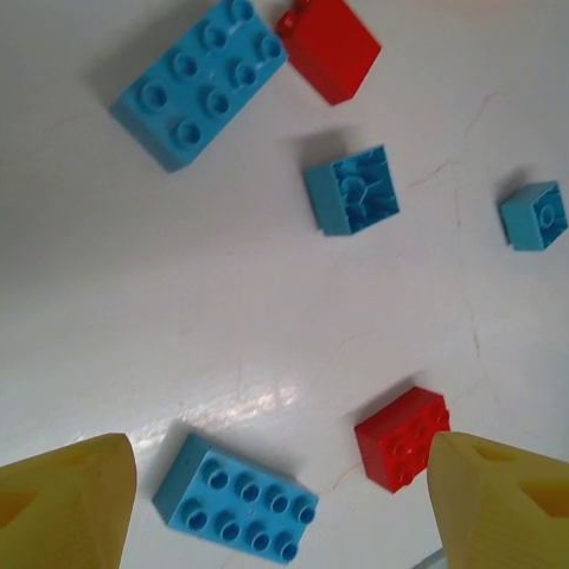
### Is the small blue brick at [534, 215] to the right or left of the gripper in the image?
1) right 2) left
1

### Which horizontal direction should the red brick at [403, 436] be moved so that it is in the centre of the image, not off to one side?
1) left 2) right
1

### Horizontally, does moving the gripper right lead away from the long blue brick at [237, 498]?
1) Yes 2) No
1

### Which vertical direction in the frame gets the small blue brick at [534, 215] over to the long blue brick at [237, 498]?
1) up 2) down
2

### Advancing 0.024 m: do the gripper fingertips pass the long blue brick at [237, 498]?
1) No 2) Yes
1

